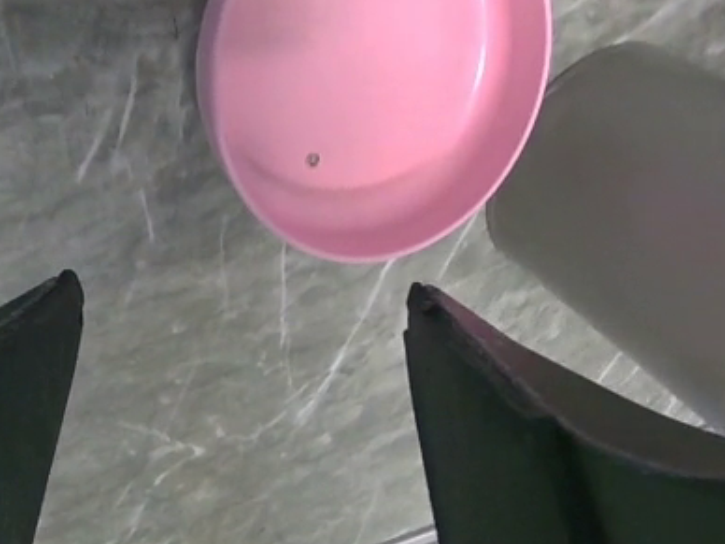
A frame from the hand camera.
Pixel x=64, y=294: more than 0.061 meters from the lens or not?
yes

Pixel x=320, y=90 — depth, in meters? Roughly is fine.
Roughly 0.21 meters.

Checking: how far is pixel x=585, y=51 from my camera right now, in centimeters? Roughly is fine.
28 centimeters from the camera.

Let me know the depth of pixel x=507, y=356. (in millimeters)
I'd say 107 millimeters.

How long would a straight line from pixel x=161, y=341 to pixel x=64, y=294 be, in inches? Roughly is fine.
It comes to 5 inches.

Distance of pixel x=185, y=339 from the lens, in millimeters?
It's about 261 millimeters away.

